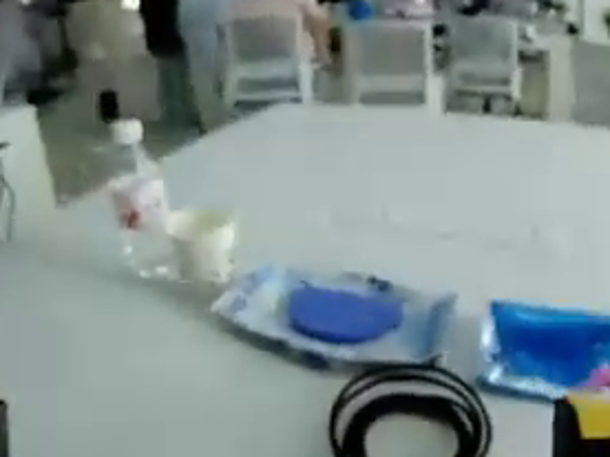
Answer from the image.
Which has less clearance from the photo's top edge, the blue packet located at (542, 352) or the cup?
The cup
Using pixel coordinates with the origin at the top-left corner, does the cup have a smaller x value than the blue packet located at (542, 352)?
Yes
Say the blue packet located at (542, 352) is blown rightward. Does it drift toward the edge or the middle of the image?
The edge
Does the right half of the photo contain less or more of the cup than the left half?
Less
